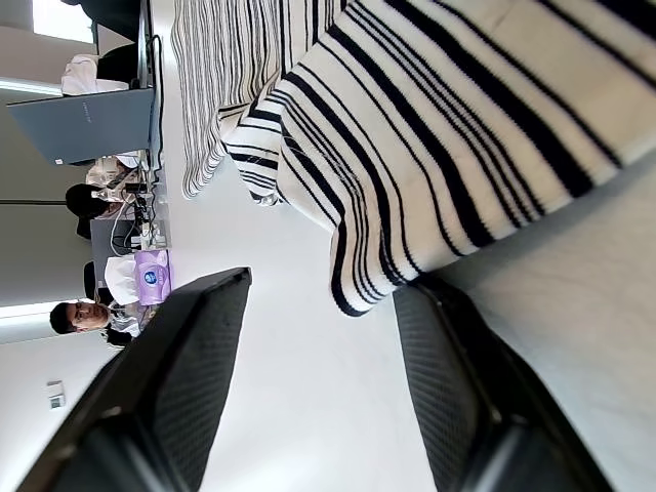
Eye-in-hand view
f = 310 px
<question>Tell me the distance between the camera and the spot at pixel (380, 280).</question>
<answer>About 8.1 cm.</answer>
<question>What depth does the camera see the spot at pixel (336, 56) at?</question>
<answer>Estimated at 9.4 cm.</answer>
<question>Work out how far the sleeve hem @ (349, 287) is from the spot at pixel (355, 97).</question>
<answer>Roughly 5.5 cm in a straight line.</answer>
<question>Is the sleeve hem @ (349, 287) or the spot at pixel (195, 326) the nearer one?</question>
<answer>the spot at pixel (195, 326)</answer>
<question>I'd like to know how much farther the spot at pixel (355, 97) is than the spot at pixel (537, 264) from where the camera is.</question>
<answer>2.5 cm farther.</answer>
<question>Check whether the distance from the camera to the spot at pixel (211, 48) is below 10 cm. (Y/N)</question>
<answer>N.</answer>
